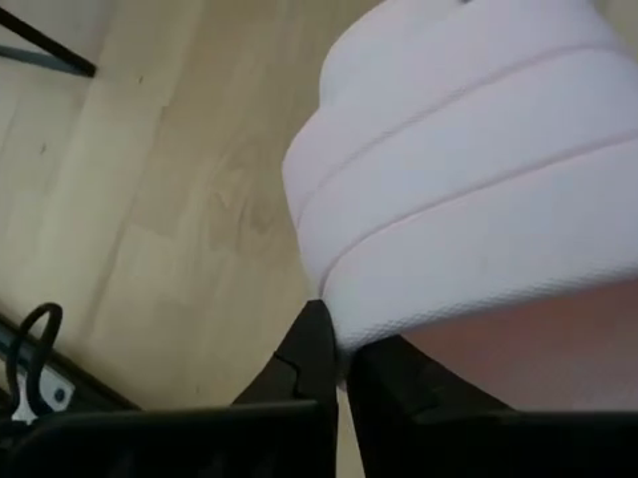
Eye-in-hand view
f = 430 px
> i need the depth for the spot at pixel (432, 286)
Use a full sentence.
The spot at pixel (432, 286) lies at roughly 8.1 centimeters from the camera.
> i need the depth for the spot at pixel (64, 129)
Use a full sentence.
The spot at pixel (64, 129) lies at roughly 36.8 centimeters from the camera.
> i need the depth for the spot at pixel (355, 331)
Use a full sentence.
The spot at pixel (355, 331) lies at roughly 8.5 centimeters from the camera.
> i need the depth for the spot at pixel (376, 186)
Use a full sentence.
The spot at pixel (376, 186) lies at roughly 9.6 centimeters from the camera.
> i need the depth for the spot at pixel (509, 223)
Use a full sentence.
The spot at pixel (509, 223) lies at roughly 8.1 centimeters from the camera.
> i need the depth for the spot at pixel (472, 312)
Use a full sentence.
The spot at pixel (472, 312) lies at roughly 7.9 centimeters from the camera.
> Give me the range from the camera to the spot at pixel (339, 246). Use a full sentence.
From where the picture was taken, the spot at pixel (339, 246) is about 9.6 centimeters away.
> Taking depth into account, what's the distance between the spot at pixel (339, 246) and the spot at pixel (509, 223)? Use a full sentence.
The 3D distance between the spot at pixel (339, 246) and the spot at pixel (509, 223) comes to 3.5 centimeters.
